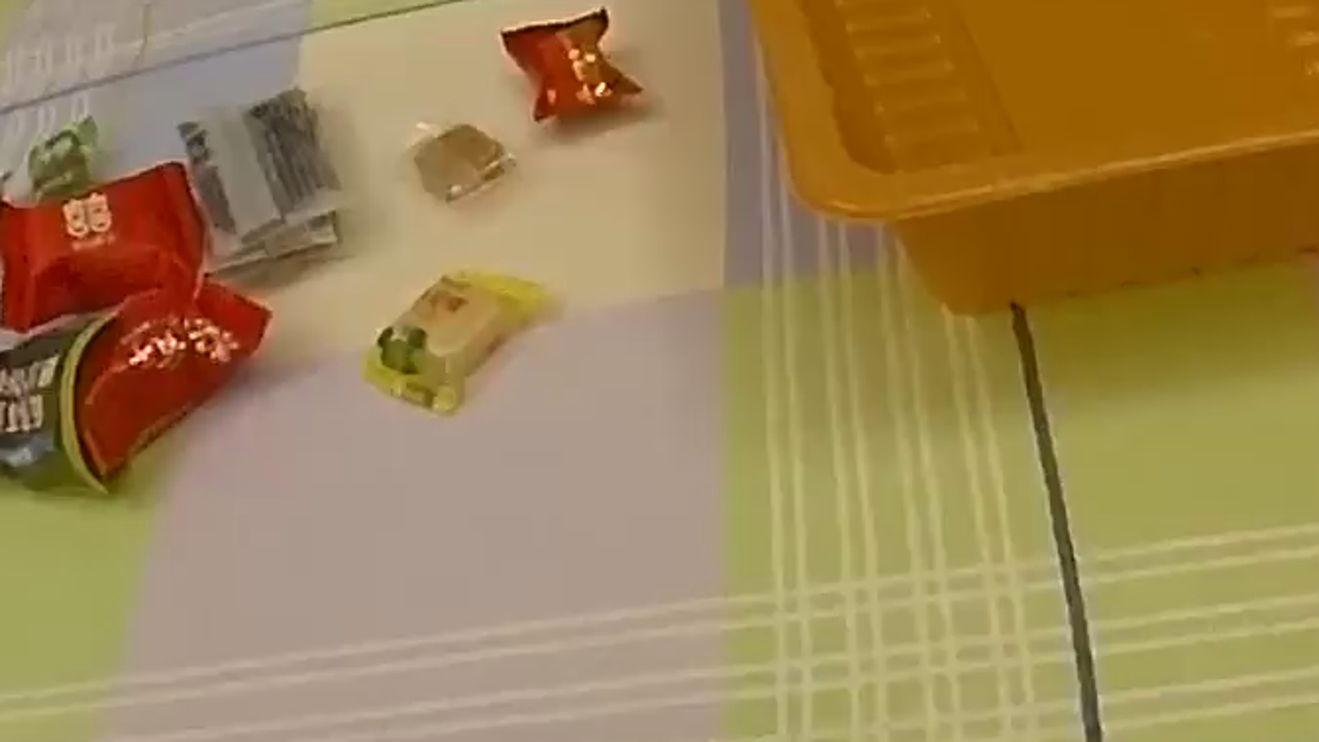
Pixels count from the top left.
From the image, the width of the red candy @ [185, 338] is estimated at 33 mm.
